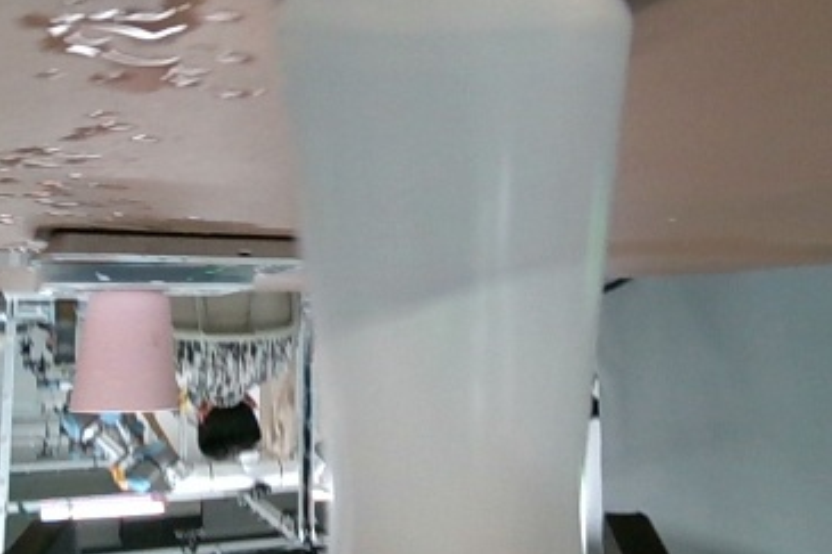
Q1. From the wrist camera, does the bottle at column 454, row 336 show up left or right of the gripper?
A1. right

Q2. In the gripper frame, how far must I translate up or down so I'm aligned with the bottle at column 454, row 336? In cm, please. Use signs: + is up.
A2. +3.9

